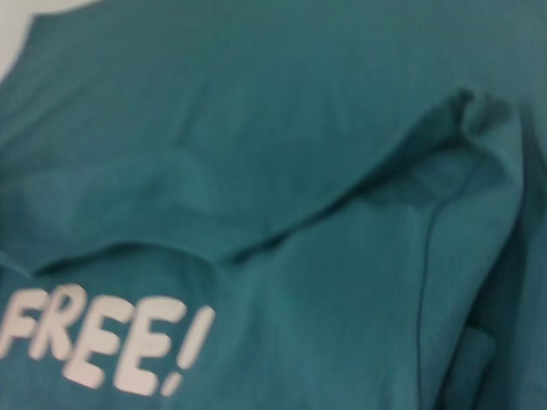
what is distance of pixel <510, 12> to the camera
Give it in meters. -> 0.329 m
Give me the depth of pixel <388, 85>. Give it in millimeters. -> 339 mm
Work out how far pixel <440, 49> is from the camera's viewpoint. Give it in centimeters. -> 33.6 cm
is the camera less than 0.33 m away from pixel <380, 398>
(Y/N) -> Y
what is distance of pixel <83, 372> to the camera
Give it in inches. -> 12.5 in
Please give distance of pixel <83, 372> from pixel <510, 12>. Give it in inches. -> 13.3 in
